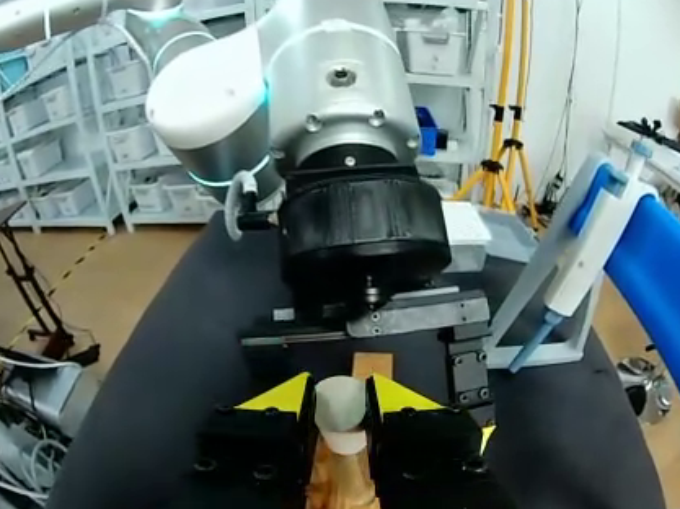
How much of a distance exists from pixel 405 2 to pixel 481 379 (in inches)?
67.62

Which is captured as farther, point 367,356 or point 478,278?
point 478,278

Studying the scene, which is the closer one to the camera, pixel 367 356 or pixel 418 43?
pixel 367 356

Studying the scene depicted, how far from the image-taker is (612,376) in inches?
13.07

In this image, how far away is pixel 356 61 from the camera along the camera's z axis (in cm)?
17.7

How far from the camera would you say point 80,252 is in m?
2.045

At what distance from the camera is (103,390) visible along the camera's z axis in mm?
350

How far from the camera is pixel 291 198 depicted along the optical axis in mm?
125

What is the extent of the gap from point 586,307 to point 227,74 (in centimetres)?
43.1

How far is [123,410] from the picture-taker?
1.091 ft

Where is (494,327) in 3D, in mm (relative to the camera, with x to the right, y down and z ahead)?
(174, 82, 353)

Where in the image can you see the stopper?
(340, 415)

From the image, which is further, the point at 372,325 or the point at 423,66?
the point at 423,66

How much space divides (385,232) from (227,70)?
197mm

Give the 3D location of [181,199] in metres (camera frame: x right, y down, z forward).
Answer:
(-1.015, -0.350, 2.028)

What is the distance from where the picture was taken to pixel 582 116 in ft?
6.321

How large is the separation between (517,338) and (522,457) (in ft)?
0.581

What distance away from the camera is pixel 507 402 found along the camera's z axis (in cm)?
33.8
